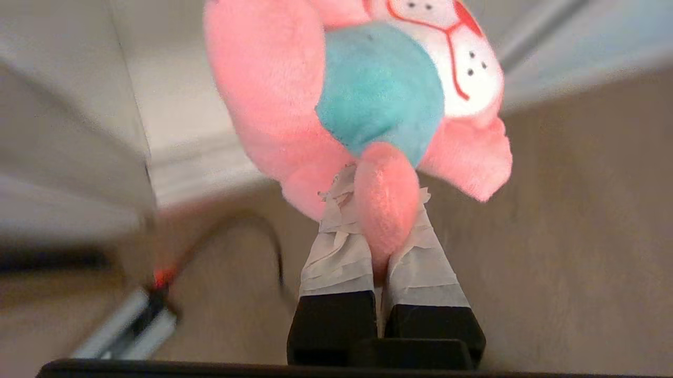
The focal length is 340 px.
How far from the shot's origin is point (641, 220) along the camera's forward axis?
1.007 meters

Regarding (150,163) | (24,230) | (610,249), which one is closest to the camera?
(24,230)

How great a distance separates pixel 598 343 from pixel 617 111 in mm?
739

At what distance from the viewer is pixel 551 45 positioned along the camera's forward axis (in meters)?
0.641

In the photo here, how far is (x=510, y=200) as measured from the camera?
947mm

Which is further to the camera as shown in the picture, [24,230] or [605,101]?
[605,101]

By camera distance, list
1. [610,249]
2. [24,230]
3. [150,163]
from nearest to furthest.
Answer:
[24,230] < [150,163] < [610,249]

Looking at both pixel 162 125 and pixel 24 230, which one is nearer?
pixel 24 230

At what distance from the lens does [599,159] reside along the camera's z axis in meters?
1.041

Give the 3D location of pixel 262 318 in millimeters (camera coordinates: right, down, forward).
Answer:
(-166, 281, 764)

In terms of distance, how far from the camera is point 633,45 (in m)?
0.818

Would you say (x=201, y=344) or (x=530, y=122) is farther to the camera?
(x=530, y=122)

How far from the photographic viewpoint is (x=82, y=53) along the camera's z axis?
1.612 feet

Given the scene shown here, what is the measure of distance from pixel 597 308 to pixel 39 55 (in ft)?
4.097

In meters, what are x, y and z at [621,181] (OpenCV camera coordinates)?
(0.875, -0.037, 1.035)

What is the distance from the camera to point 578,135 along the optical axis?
1050 mm

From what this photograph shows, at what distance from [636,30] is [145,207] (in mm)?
1100

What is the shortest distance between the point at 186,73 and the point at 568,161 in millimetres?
1083

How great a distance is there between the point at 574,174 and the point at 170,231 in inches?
44.34

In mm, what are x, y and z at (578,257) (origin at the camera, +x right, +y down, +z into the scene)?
(670, 178, 935)

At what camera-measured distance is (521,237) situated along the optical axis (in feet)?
3.031

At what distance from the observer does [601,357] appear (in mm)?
867

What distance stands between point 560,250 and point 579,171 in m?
0.263
